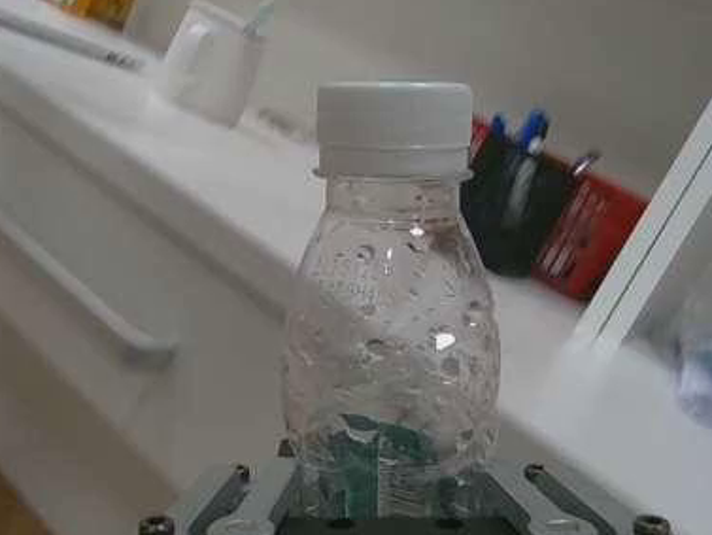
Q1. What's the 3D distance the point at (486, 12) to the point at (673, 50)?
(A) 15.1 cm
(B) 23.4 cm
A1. (B)

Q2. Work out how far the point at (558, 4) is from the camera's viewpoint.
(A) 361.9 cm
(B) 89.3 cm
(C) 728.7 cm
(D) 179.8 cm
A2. (B)

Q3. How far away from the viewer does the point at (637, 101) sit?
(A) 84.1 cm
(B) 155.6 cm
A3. (A)

